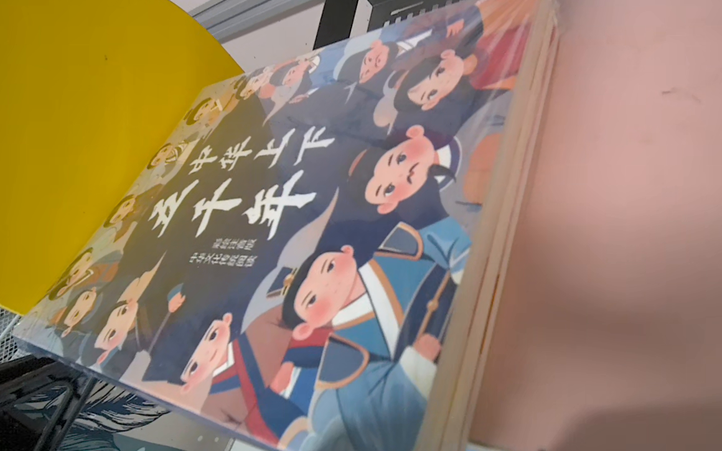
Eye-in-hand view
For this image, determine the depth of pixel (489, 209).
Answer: 11.5 cm
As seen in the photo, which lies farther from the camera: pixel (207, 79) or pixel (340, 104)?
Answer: pixel (207, 79)
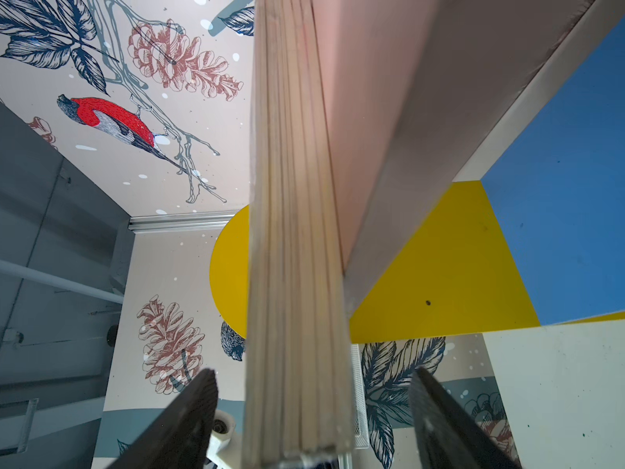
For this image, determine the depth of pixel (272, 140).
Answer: 9.5 cm
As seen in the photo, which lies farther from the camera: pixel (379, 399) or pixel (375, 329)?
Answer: pixel (379, 399)
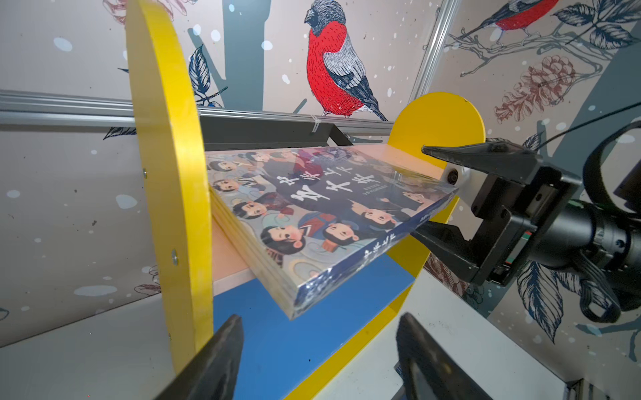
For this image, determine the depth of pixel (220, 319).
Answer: 38.6 cm
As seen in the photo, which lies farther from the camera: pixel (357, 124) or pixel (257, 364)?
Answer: pixel (357, 124)
